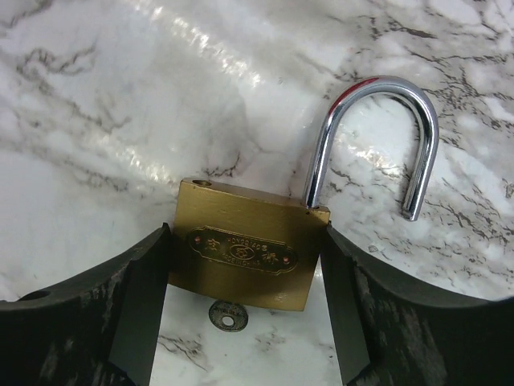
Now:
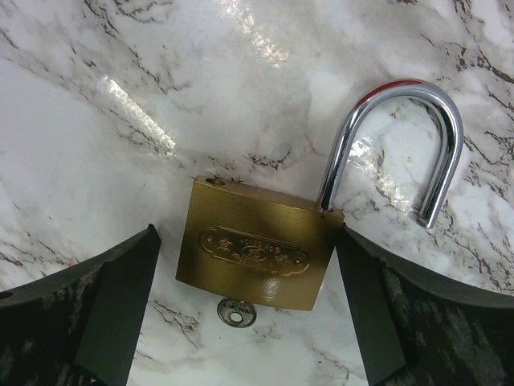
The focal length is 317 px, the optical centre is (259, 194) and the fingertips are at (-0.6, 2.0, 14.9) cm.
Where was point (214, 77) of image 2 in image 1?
[150, 106]
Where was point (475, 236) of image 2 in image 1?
[444, 191]
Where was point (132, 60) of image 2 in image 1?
[72, 111]
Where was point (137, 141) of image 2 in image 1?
[96, 183]
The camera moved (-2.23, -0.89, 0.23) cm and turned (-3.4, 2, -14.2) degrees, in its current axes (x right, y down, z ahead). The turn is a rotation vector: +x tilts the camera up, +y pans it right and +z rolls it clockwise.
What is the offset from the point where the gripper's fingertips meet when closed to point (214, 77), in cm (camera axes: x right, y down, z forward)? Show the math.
In image 1: (150, 106)
Lens distortion: small
Without the rotation = (150, 106) rotated by (3.4, -2, 14.2) degrees = (163, 58)
Parallax in x = 163 − 214 = -51 px
Pixels from centre = 163 − 259 = -96 px
Depth = (focal length × move right − pixels from centre × move ahead) / parallax = (317 × (-2.23) − (-96) × 0.23) / (-51) = (-706.91 − (-22.08)) / (-51) = -684.83 / (-51) = 13.4 cm
Right of the camera = (x − centre x) × depth / focal length = (214 − 259) × 13.4 / 317 = -1.9 cm
Down from the camera = (y − centre y) × depth / focal length = (77 − 194) × 13.4 / 317 = -4.9 cm
Offset = (right, down, depth) − fingertips = (-1.9, -4.9, 13.4) − (-0.6, 2.0, 14.9) = (-1.3, -6.9, -1.5) cm
Would closing now pinch that exact spot? no
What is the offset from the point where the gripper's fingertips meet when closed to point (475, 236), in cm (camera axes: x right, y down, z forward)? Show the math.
In image 1: (444, 191)
Lens distortion: small
Without the rotation = (444, 191) rotated by (3.4, -2, 14.2) degrees = (427, 216)
Parallax in x = 427 − 475 = -48 px
Pixels from centre = 427 − 259 = 168 px
Depth = (focal length × move right − pixels from centre × move ahead) / parallax = (317 × (-2.23) − 168 × 0.23) / (-48) = (-706.91 − 38.64) / (-48) = -745.55 / (-48) = 15.5 cm
Right of the camera ≈ 10.8 cm
Down from the camera ≈ 2.0 cm
Offset = (right, down, depth) − fingertips = (10.8, 2.0, 15.5) − (-0.6, 2.0, 14.9) = (11.4, 0.0, 0.6) cm
Would closing now pinch that exact spot? no
